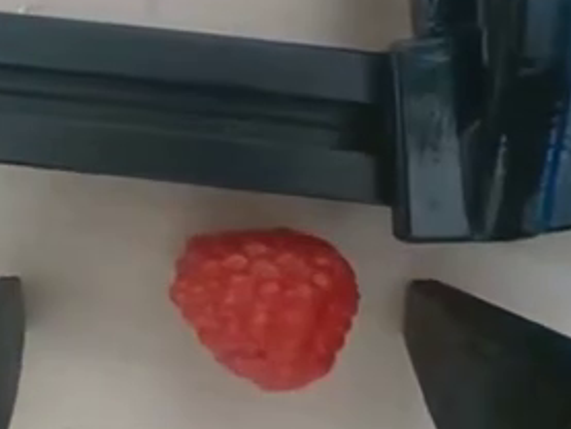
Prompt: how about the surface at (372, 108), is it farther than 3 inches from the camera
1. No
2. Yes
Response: 2.

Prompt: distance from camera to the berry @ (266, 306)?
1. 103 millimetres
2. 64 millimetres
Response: 1.

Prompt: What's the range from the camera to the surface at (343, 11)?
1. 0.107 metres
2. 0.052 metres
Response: 1.

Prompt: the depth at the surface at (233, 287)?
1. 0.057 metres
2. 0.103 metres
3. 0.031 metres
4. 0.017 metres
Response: 2.

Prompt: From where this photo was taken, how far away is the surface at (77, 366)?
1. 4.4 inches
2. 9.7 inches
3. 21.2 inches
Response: 1.

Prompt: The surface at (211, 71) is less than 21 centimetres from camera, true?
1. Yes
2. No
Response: 1.

